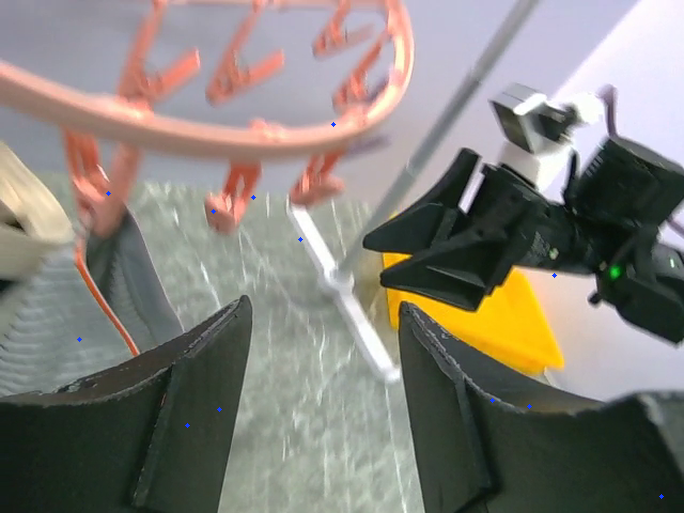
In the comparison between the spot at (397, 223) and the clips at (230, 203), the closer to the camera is the clips at (230, 203).
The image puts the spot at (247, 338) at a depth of 0.144 metres.
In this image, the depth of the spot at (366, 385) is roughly 0.603 metres.
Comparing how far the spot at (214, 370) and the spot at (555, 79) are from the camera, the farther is the spot at (555, 79).
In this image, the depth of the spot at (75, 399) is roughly 0.060 metres.
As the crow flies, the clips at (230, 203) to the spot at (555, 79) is 0.883 metres.
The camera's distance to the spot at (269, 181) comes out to 0.773 metres.
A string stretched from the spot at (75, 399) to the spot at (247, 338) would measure 0.084 metres.
